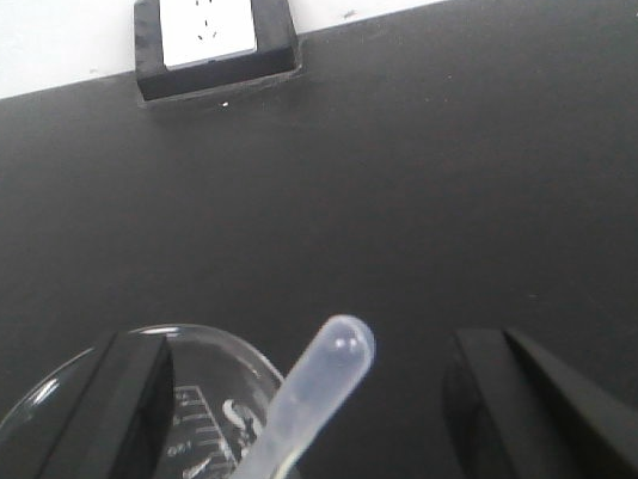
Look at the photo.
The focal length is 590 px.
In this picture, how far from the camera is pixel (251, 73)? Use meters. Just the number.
0.531
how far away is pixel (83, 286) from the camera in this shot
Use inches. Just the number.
14.2
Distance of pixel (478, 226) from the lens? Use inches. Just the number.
12.7
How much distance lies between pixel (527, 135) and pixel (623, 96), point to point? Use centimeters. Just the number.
7.2
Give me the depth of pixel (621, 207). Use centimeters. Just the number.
30.9
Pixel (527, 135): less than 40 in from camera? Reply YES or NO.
YES
